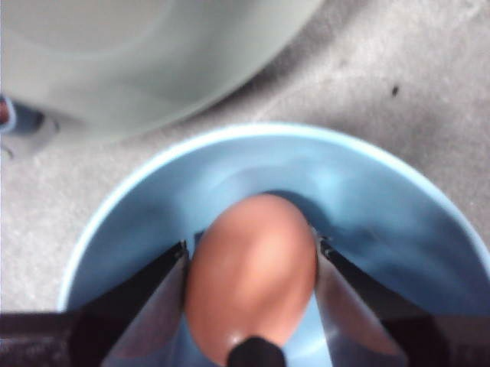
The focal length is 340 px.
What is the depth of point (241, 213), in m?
0.116
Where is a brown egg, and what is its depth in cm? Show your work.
Pixel: (253, 271)
Opposite edges: (192, 257), (306, 304)
Size in the image = sqrt((306 - 192)^2 + (304 - 257)^2) = 123 px
Real size ≈ 4.0 cm
Distance from the camera = focal length * real size / size in the image = 340 * 4.0 / 123 = 11.1 cm
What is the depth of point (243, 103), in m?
0.142
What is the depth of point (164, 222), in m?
0.119
